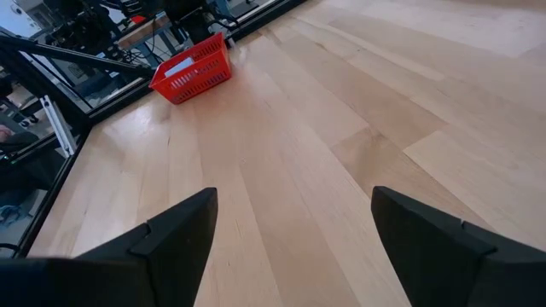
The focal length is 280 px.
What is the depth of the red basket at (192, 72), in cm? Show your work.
Physical size ≈ 14.5 cm
Opposite edges: (157, 91), (227, 53)
Size in pixels = √((227 - 157)² + (91 - 53)²) = 80 px
Distance = focal length · physical size / size in pixels = 280 · 14.5 / 80 = 50.8 cm
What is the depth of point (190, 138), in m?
0.418
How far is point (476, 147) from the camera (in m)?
0.210
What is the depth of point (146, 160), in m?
0.428
